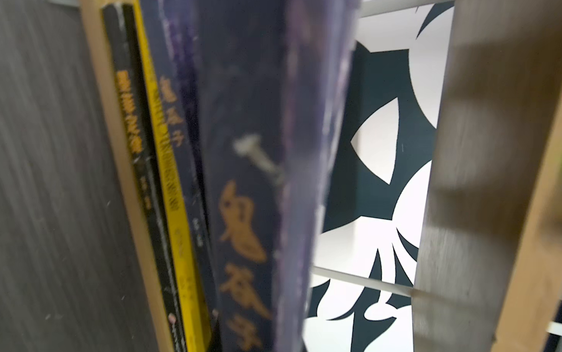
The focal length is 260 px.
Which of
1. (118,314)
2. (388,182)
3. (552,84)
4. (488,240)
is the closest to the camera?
(552,84)

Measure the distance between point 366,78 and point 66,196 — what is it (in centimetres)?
36.2

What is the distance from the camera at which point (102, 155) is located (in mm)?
154

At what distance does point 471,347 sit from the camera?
9.8 cm

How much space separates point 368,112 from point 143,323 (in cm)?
35.5

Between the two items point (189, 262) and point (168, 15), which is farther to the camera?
point (189, 262)

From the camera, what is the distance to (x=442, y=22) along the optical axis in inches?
12.61

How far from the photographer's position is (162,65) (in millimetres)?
102

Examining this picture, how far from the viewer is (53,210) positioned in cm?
13.3

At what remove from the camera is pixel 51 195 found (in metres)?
0.132

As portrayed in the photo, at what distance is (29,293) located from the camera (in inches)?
5.00

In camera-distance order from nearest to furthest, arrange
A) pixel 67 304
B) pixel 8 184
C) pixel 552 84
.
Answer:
pixel 552 84, pixel 8 184, pixel 67 304

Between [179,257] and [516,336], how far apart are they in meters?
0.137

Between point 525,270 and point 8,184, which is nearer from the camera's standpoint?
point 525,270

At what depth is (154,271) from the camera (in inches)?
5.92

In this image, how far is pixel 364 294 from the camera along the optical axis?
0.480 meters

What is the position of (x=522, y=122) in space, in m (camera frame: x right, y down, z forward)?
(0.069, -0.014, 0.076)

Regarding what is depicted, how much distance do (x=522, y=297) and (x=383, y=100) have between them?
33.3cm

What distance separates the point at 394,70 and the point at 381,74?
0.053 ft

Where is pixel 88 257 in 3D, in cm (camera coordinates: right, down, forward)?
(-11.7, 4.6, 15.2)

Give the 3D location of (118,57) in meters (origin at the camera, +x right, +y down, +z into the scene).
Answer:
(-0.075, -0.051, 0.115)

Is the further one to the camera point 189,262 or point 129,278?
point 129,278

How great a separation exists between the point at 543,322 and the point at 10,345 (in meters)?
0.215
